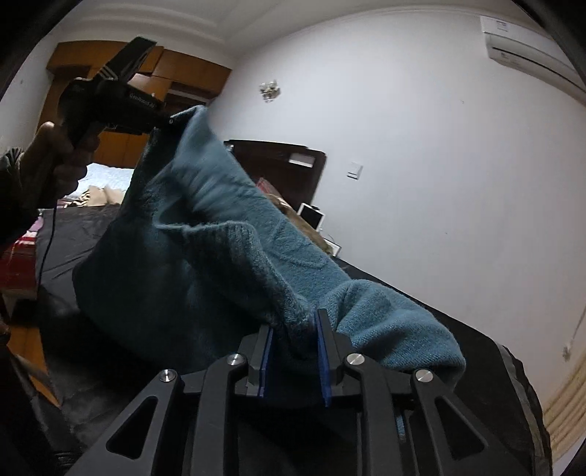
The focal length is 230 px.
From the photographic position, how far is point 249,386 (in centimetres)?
6.8

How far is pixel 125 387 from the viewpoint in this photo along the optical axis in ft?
0.382

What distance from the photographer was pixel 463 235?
0.853m

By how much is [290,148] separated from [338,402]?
1.834 meters

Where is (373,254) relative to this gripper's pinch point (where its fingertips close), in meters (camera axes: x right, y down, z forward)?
(0.429, -0.059, 1.073)

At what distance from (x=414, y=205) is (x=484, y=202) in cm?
38.8

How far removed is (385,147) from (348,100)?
1.698 ft

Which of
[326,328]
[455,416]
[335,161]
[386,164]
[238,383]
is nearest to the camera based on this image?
[455,416]

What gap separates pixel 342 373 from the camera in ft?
0.238

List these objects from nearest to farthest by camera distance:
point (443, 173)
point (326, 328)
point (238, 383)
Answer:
point (238, 383) < point (326, 328) < point (443, 173)

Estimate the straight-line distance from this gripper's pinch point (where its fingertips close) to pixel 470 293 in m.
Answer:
1.078

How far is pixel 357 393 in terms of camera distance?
0.207 feet

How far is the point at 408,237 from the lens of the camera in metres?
1.062

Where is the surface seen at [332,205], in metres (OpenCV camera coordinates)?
(0.239, -0.335, 1.401)

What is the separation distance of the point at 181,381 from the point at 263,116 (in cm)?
248.0

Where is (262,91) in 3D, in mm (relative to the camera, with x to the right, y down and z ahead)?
(-345, -1781, 1925)

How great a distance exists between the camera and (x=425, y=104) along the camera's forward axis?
917 millimetres

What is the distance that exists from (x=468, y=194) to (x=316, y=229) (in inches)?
33.26

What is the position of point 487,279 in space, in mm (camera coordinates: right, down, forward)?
(884, 97, 758)

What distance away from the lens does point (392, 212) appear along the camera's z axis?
1123 mm

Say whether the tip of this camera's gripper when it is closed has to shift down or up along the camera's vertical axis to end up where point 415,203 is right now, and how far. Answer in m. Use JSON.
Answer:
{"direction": "up", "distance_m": 0.323}

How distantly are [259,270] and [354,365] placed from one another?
6.4 cm

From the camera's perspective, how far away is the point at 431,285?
3.164ft

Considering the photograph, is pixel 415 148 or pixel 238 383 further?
pixel 415 148

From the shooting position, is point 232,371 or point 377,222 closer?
point 232,371

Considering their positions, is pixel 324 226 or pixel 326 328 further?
pixel 324 226

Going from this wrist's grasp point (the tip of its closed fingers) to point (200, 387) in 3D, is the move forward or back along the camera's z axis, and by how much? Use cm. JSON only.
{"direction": "back", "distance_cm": 6.4}
